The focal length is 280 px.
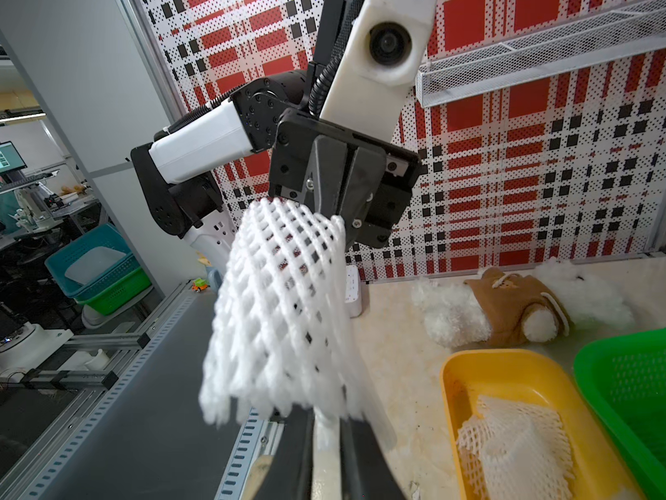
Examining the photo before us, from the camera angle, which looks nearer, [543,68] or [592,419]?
[592,419]

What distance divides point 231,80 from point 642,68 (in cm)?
78.4

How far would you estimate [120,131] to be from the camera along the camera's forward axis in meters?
0.727

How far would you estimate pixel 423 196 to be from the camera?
0.683 metres

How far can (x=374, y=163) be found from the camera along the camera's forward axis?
0.555 ft

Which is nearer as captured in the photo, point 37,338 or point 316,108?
point 316,108

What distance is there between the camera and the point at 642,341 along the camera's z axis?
373 millimetres

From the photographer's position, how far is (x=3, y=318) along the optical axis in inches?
26.31

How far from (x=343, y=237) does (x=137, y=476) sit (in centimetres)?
58.5

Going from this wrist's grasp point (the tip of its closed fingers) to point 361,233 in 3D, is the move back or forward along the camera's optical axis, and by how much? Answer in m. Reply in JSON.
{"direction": "forward", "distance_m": 0.115}

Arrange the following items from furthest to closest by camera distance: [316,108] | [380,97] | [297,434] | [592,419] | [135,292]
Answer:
[135,292] > [592,419] > [316,108] > [380,97] > [297,434]

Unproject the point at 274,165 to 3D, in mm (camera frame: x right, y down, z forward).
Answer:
(-41, -55, 192)

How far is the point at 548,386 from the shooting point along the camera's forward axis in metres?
0.415

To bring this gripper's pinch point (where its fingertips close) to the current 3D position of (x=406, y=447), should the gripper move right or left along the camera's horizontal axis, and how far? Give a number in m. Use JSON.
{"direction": "right", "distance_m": 0.109}

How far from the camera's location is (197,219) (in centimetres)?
40.7

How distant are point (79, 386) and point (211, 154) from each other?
26.64 inches

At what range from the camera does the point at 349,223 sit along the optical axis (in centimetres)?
15.3

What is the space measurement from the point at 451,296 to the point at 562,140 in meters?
0.388

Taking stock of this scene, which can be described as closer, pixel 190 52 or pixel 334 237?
pixel 334 237

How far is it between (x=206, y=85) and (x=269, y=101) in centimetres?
48.6

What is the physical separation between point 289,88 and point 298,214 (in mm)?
171

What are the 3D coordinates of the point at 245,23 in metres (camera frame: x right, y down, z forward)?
(-0.178, -0.426, 0.550)

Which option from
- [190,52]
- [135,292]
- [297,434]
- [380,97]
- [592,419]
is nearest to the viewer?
[297,434]

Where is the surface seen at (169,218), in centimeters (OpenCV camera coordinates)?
(-24.1, -4.4, 40.1)

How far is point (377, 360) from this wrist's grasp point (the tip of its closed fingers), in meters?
0.480

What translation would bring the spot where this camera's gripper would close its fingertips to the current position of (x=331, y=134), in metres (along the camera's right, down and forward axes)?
(0.002, -0.116, 0.077)

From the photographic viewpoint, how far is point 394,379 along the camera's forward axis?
0.504 meters
